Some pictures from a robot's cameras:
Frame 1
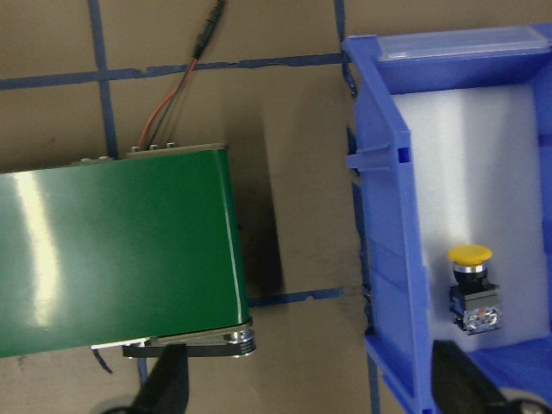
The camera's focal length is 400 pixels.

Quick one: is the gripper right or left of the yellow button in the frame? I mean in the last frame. left
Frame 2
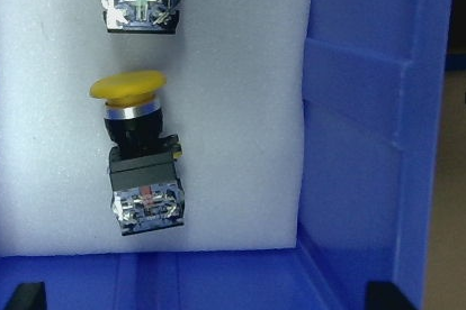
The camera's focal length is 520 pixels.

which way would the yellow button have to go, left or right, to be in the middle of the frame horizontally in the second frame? right
